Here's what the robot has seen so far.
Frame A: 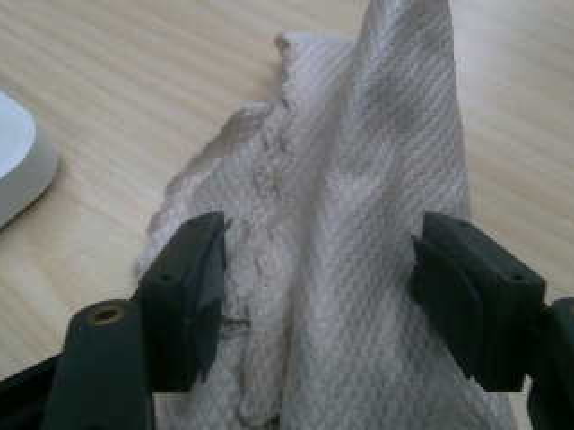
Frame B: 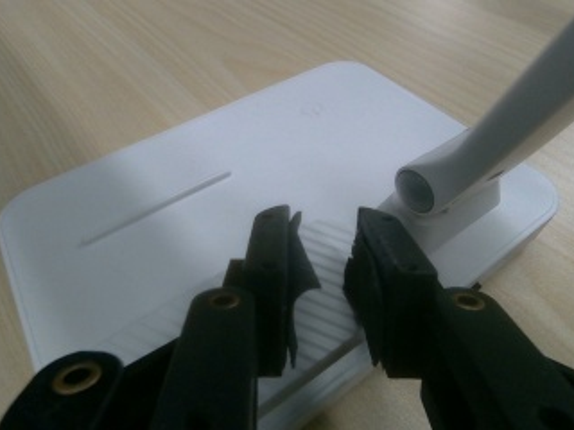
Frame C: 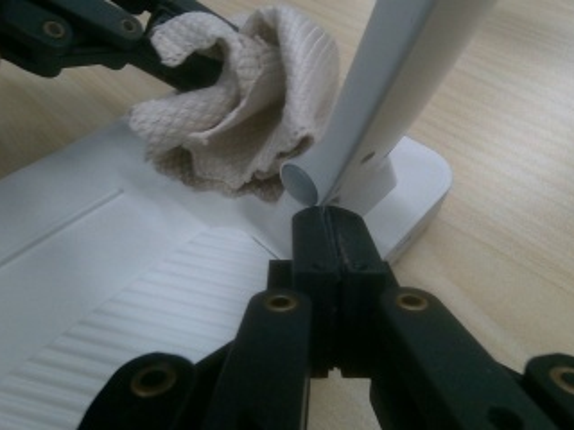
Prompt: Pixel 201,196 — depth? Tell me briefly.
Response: Estimated at 13.5 cm.

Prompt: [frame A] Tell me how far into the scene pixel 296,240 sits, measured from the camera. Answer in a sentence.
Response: It's 9.4 cm away.

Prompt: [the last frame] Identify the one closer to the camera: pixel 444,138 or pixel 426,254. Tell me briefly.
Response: Pixel 426,254.

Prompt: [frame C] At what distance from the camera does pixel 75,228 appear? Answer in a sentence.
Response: It's 12.7 cm away.

